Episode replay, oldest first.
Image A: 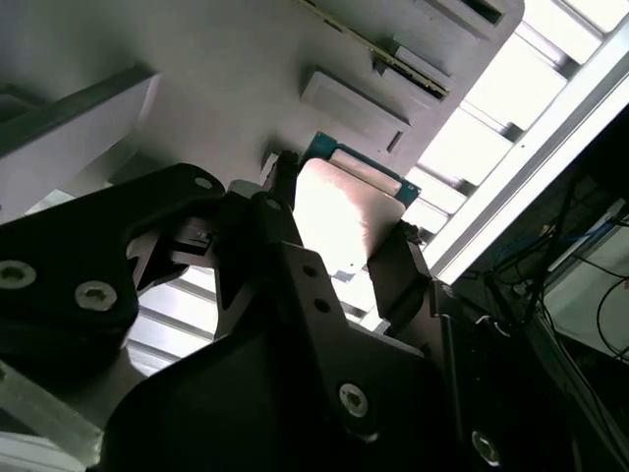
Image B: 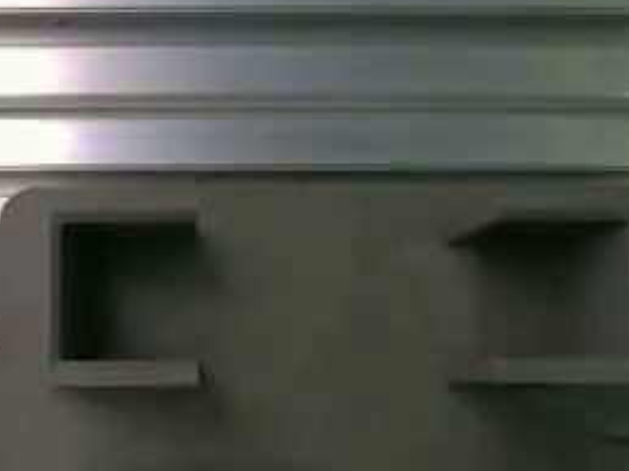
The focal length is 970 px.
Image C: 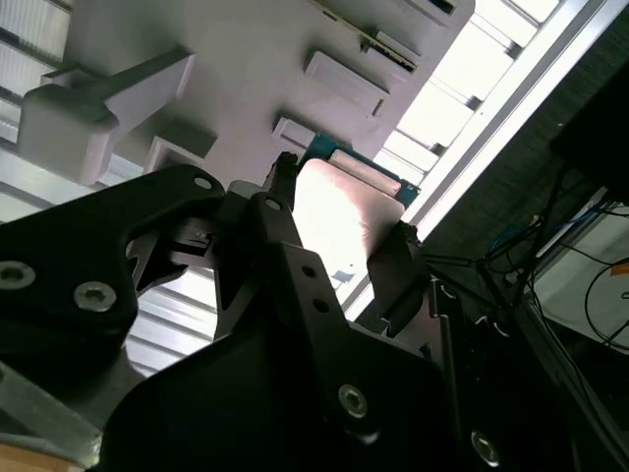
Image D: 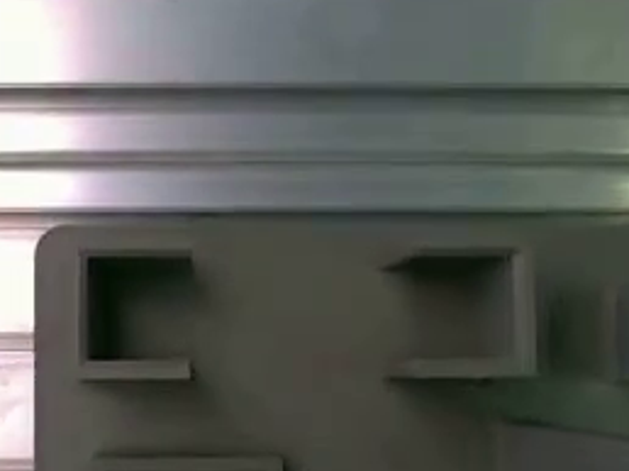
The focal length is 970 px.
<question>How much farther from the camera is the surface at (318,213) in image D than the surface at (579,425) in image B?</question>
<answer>2.9 in.</answer>
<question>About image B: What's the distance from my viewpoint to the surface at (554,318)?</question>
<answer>9.6 in.</answer>
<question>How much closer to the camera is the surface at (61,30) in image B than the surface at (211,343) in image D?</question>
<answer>2.1 in.</answer>
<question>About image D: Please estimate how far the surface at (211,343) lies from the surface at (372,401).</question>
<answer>2.1 in.</answer>
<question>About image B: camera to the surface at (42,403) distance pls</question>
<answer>8.8 in.</answer>
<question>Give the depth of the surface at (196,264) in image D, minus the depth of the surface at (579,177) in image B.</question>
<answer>1.7 in.</answer>
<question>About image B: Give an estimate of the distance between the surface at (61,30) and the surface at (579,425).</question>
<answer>6.3 in.</answer>
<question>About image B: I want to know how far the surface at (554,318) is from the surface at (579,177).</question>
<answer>1.5 in.</answer>
